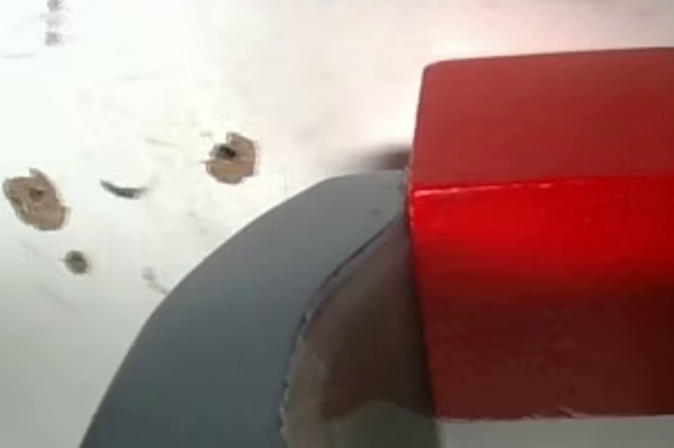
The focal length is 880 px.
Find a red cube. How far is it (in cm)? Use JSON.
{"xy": [572, 229], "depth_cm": 10.2}
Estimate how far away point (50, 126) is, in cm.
15.2
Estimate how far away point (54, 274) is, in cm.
17.1
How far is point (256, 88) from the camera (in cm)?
14.4
